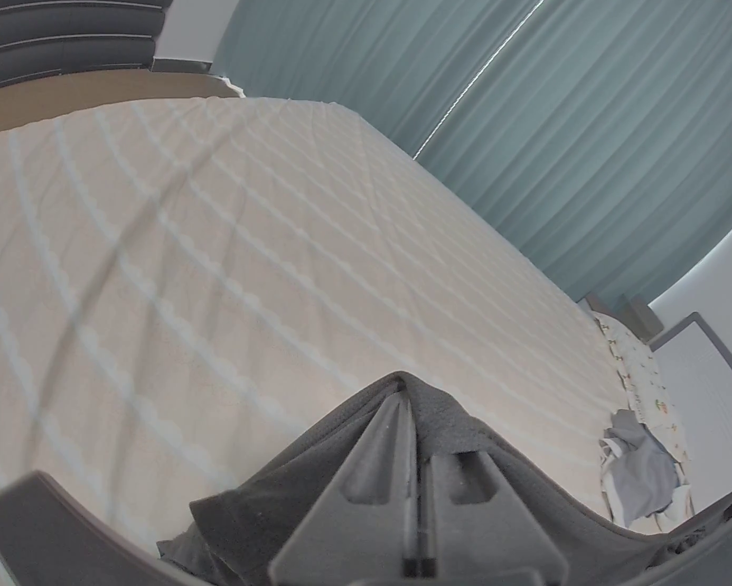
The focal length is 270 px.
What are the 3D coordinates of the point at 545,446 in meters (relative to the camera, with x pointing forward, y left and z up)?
(0.387, -0.297, -0.281)

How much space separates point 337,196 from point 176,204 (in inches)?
12.13

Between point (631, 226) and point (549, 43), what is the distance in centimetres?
106.5

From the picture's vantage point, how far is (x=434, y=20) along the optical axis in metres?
0.915

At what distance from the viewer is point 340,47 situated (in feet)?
3.837

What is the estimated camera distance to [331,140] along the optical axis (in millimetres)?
724

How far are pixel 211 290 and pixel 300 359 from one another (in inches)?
4.79

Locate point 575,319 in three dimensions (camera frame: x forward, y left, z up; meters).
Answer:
(0.913, -0.834, -0.132)

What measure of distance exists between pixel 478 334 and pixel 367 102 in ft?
4.549

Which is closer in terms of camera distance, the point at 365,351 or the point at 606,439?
the point at 365,351

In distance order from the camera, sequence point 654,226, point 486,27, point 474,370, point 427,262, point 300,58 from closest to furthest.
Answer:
point 474,370 → point 427,262 → point 486,27 → point 654,226 → point 300,58

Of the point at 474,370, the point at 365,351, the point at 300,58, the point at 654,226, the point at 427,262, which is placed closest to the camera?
the point at 365,351

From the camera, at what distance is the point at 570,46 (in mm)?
719

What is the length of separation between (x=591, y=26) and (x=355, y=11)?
4.006 feet

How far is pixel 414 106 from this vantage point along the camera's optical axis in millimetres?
1201

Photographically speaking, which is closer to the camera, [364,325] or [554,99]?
[364,325]

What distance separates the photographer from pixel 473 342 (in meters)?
0.476

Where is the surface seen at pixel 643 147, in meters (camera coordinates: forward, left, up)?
(0.794, -1.351, 0.691)

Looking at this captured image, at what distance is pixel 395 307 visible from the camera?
43.0 centimetres

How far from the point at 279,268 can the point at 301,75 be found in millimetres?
1620

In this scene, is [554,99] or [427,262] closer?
[427,262]

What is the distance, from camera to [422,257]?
1.888 ft

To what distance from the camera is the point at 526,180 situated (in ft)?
3.836
